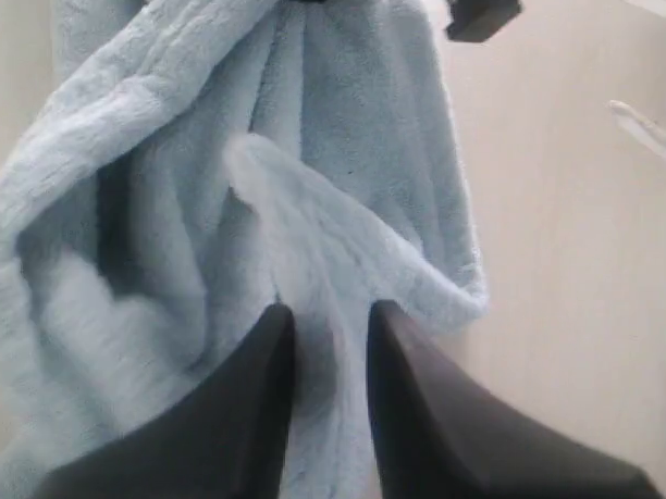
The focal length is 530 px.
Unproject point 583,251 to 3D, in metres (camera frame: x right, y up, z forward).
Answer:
(0.147, -0.001, 0.318)

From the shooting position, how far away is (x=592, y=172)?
0.34m

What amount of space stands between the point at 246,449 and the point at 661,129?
0.40 metres

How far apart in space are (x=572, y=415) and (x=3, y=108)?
33.8cm

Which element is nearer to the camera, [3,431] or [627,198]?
[3,431]

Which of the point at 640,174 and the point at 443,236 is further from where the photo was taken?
the point at 640,174

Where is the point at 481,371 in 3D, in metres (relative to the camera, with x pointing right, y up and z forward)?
(0.076, -0.063, 0.281)

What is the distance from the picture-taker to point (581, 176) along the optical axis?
338mm

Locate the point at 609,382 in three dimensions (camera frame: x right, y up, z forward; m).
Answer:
(0.147, -0.070, 0.291)

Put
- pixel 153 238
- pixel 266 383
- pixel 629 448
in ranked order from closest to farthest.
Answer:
1. pixel 266 383
2. pixel 153 238
3. pixel 629 448

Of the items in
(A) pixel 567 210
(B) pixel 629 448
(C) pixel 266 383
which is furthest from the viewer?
(A) pixel 567 210

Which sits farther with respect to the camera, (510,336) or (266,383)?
(510,336)

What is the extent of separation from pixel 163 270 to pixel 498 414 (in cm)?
15.9

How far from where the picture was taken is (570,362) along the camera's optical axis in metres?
0.29

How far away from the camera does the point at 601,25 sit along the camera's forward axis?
39.1 cm

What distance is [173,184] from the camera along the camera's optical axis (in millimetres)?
214

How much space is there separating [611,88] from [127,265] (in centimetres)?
33.8

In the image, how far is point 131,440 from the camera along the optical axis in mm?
66

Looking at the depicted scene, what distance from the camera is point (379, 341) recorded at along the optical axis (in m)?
0.11

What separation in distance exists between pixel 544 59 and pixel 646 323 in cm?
18.7

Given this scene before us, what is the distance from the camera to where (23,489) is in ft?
0.62

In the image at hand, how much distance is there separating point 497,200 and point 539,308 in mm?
67

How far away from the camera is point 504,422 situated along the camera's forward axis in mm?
71
